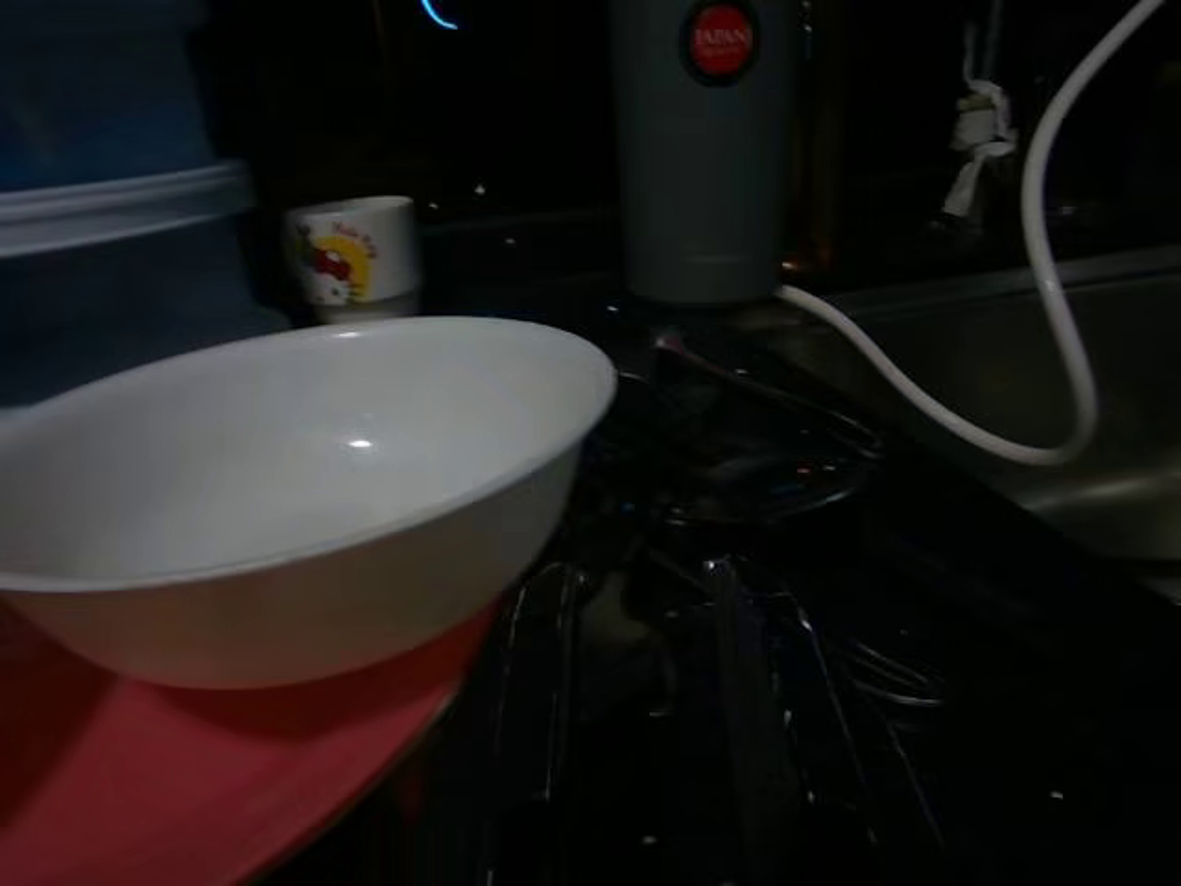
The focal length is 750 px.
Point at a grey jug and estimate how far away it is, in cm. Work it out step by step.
Position in the image: (707, 150)
Edge pixels: (619, 153), (788, 153)
Apparent size = 788 - 619 = 169 px
True size ~ 11.0 cm
Distance = focal length * true size / apparent size = 750 * 11.0 / 169 = 48.8 cm
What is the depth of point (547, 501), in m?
0.151
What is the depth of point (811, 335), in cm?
55.0
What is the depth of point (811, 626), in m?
0.088
